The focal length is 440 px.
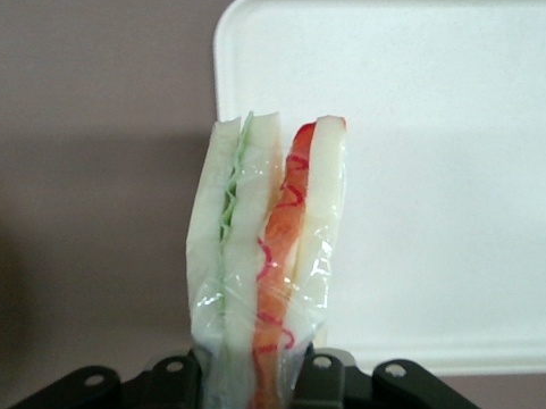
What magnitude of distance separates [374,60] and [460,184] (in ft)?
0.338

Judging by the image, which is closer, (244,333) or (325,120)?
(244,333)

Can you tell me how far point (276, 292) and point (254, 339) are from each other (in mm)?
13

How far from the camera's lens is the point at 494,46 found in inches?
10.43

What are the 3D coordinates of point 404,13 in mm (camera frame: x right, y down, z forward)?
(82, -120, 264)

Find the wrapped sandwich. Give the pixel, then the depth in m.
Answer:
(265, 248), 0.129 m

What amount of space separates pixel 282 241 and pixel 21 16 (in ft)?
0.845

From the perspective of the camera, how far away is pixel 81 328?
0.345 meters

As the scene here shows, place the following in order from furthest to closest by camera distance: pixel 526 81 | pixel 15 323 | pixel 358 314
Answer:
1. pixel 15 323
2. pixel 358 314
3. pixel 526 81

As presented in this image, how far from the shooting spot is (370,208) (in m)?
0.301

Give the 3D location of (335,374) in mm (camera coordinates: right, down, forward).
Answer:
(14, 39, 102)

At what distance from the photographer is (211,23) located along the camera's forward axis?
276 mm

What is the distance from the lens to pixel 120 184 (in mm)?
311

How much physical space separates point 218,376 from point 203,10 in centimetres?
22.9

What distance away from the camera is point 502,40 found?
10.38 inches

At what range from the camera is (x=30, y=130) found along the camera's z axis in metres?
0.305

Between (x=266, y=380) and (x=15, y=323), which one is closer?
(x=266, y=380)

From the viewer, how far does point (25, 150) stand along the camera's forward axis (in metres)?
0.309
